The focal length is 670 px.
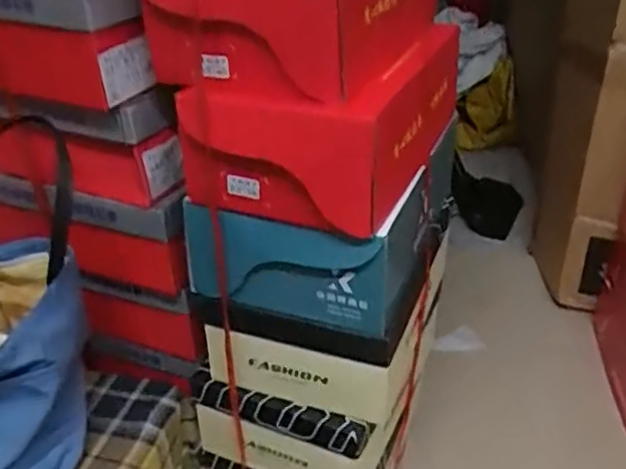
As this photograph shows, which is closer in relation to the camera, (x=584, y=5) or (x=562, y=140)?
(x=584, y=5)

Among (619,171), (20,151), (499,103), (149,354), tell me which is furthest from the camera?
(499,103)

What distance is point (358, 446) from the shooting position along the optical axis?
704 millimetres

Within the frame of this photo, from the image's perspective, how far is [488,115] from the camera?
6.592 feet

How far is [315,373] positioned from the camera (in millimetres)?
699

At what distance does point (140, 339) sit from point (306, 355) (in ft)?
0.859

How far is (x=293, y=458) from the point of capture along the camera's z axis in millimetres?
761

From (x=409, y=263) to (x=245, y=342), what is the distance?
194 millimetres

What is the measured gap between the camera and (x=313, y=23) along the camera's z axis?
2.085 feet

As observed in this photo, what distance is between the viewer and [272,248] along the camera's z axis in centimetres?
64.2

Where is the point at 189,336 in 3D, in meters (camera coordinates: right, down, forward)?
(-0.151, 0.124, 0.817)

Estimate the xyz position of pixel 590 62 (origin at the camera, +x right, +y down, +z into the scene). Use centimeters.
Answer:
(58.1, -36.1, 139.4)

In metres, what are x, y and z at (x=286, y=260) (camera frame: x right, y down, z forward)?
(-0.026, 0.025, 0.644)

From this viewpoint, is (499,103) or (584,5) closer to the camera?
(584,5)

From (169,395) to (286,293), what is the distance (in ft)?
0.761

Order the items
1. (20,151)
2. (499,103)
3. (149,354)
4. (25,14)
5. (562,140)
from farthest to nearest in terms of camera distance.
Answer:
(499,103) > (562,140) > (149,354) > (20,151) > (25,14)

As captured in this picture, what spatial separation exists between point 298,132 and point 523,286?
1.183 m

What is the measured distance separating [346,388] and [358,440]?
59 millimetres

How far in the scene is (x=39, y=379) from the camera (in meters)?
0.636

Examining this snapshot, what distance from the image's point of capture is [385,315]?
641mm

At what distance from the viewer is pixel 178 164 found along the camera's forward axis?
2.340 ft

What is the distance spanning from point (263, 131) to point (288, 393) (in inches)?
11.77

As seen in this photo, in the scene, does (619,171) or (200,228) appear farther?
(619,171)
